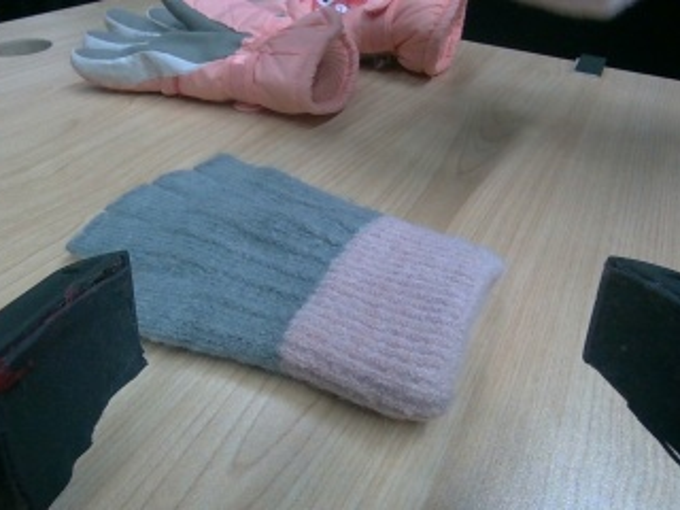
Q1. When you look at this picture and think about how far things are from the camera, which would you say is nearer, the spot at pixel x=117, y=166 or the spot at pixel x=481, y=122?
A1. Between the spot at pixel x=117, y=166 and the spot at pixel x=481, y=122, the one that comes first in depth is the spot at pixel x=117, y=166.

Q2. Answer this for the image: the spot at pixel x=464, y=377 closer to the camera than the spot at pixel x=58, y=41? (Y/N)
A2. Y

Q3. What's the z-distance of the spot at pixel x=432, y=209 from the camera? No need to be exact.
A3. The spot at pixel x=432, y=209 has a depth from the camera of 22 centimetres.

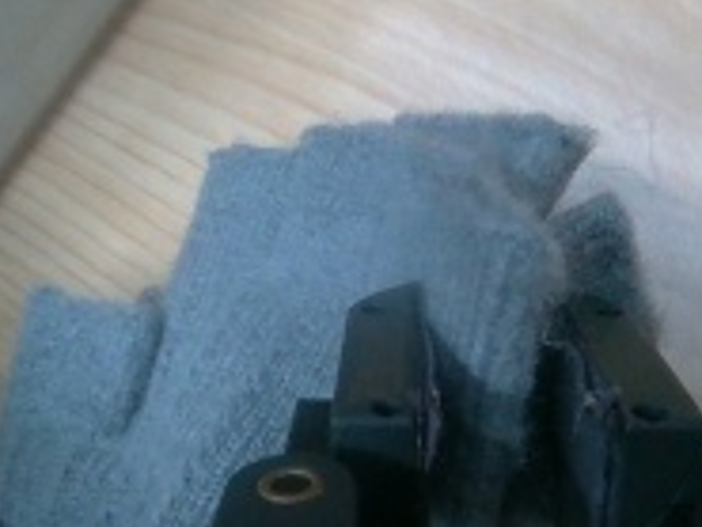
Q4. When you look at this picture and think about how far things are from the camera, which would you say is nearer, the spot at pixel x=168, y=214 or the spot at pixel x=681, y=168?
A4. Between the spot at pixel x=168, y=214 and the spot at pixel x=681, y=168, the one that comes first in depth is the spot at pixel x=681, y=168.

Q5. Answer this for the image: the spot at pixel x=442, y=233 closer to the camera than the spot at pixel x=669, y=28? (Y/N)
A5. Y

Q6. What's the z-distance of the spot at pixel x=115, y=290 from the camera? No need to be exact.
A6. The spot at pixel x=115, y=290 has a depth from the camera of 19 centimetres.

